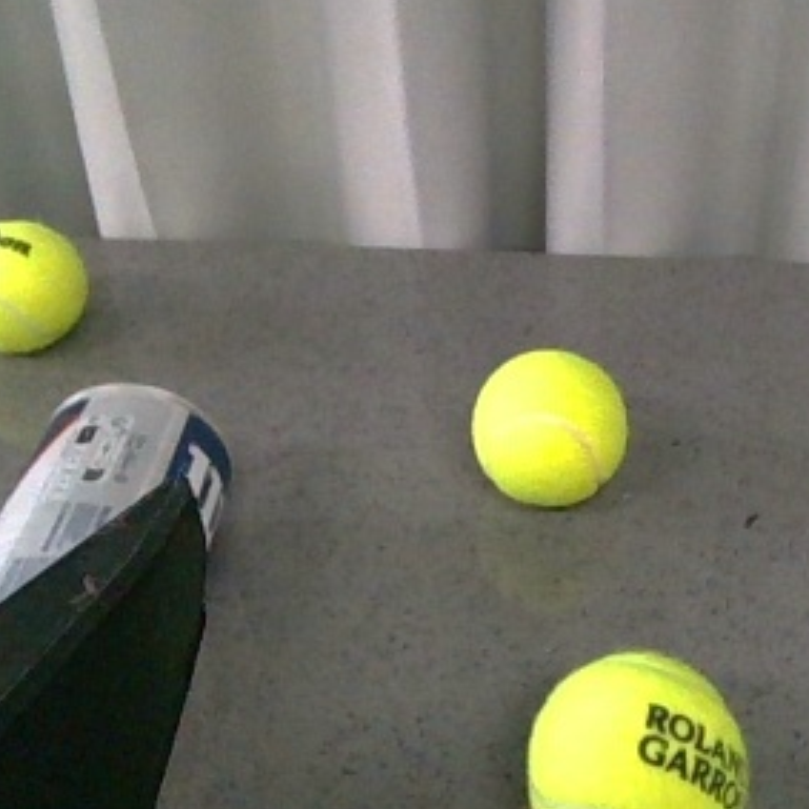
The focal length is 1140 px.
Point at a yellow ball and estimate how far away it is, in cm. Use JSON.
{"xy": [638, 764], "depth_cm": 31.8}
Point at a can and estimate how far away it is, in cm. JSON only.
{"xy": [118, 441], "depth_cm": 42.1}
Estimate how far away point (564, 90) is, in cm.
65.0
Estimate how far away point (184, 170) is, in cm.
69.2
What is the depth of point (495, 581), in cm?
46.4
